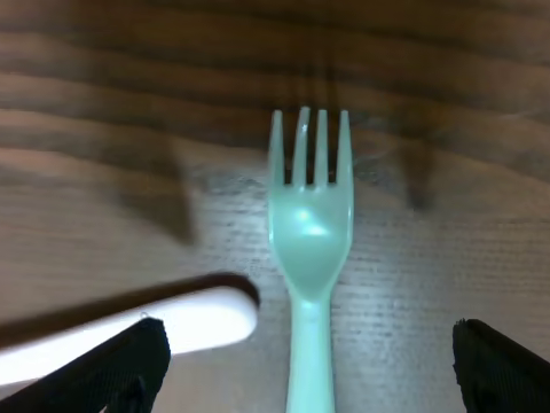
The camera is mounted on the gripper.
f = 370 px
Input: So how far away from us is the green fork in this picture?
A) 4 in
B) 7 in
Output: A
